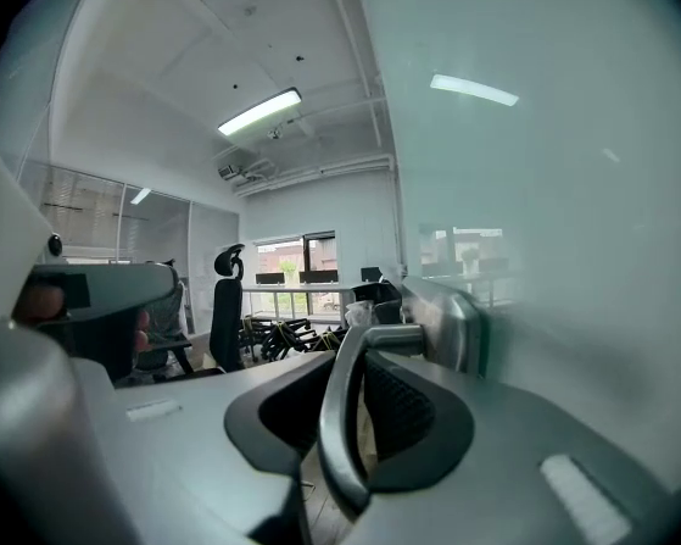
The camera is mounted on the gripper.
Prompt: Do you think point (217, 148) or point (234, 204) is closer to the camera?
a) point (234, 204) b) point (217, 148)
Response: b) point (217, 148)

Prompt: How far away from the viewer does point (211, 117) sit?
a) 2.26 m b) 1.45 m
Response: a) 2.26 m

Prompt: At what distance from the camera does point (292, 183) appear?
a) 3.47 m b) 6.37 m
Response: a) 3.47 m

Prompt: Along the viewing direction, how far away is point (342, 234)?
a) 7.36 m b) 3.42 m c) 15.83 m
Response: b) 3.42 m

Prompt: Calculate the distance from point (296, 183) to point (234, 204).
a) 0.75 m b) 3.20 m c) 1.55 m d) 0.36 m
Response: c) 1.55 m

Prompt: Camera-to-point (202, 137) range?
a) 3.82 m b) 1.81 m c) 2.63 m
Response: c) 2.63 m

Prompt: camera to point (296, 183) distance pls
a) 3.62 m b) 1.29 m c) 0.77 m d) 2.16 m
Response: a) 3.62 m

